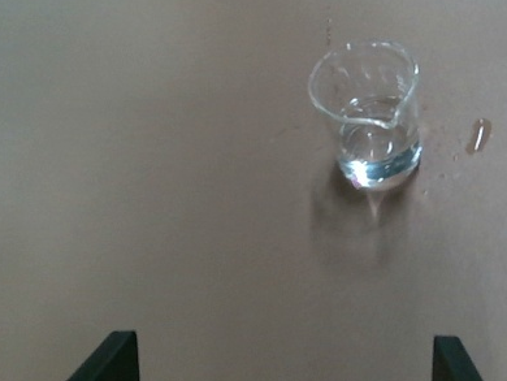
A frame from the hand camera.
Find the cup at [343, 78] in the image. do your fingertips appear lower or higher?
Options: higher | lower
lower

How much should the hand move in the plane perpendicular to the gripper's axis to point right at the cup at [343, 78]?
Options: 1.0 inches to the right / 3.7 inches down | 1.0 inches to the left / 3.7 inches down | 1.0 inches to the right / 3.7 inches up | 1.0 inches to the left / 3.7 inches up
1.0 inches to the right / 3.7 inches up

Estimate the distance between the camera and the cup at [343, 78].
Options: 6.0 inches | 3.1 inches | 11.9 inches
11.9 inches

